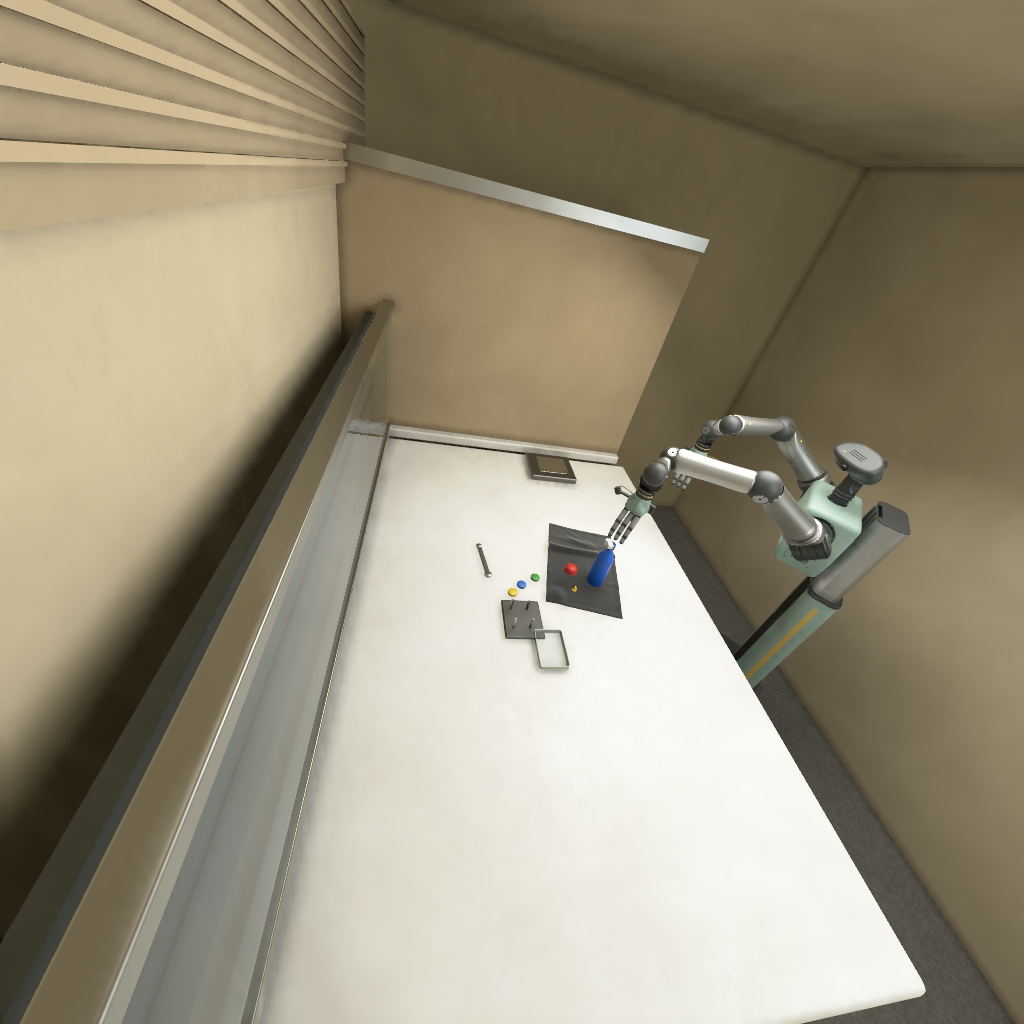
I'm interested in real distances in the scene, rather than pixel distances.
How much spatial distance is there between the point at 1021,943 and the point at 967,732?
26.51 inches

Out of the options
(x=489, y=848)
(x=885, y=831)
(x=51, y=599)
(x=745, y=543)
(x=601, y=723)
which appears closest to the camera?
(x=51, y=599)

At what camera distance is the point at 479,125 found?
1.967 m

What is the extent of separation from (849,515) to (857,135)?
1706 millimetres

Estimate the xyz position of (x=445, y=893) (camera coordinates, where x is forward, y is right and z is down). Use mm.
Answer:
(865, -139, 796)

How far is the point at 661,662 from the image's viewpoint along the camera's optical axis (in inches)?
56.60

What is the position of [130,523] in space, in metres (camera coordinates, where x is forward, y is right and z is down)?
(0.613, -0.564, 0.017)

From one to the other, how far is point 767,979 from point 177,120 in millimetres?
1849

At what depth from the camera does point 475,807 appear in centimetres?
99.3

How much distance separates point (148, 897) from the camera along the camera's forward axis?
1.101 feet

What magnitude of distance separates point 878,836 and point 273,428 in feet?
9.673

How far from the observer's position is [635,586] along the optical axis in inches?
67.20

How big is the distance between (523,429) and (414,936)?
2.011 meters

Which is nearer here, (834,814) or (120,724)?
(120,724)

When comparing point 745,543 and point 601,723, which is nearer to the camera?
point 601,723

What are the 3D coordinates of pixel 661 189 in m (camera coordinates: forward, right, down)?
(2.209, 0.797, -1.719)

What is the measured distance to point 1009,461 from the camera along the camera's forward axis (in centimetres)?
160.5

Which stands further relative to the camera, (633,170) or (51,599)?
(633,170)

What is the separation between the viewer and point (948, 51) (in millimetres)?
1020

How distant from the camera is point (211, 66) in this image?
651 millimetres

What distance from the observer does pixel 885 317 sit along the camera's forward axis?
2093mm

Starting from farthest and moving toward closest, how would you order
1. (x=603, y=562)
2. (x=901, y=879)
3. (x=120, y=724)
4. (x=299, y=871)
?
(x=901, y=879)
(x=603, y=562)
(x=299, y=871)
(x=120, y=724)

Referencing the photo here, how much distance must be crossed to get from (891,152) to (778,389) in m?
1.165
